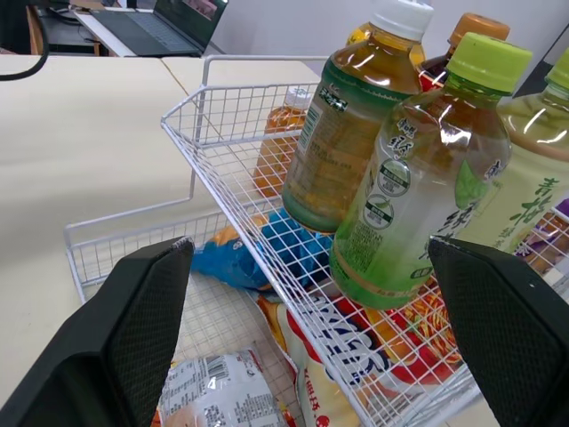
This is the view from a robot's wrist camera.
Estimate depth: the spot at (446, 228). 17 centimetres
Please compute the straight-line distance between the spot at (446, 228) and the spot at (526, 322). 11 centimetres
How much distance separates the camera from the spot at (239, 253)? 27 centimetres
